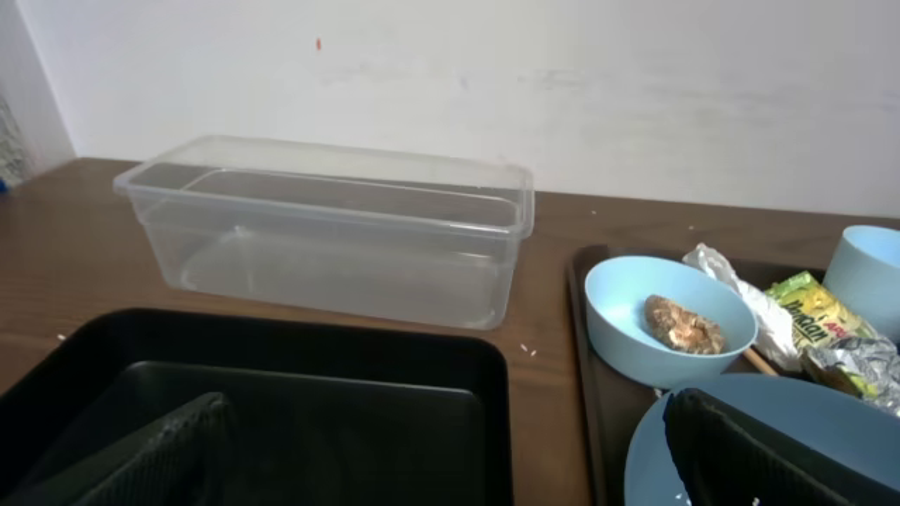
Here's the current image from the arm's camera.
The lateral correction needed for the large blue bowl at (x=629, y=279) is to the right.
Right now, the white tissue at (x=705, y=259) is 0.347 m from the gripper tips.
In the pointing direction, the distance still to close between the jaws and the large blue bowl at (x=629, y=279) is 0.270 m.
The gripper's remaining advance to be level with the brown tray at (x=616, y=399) is 0.164 m.
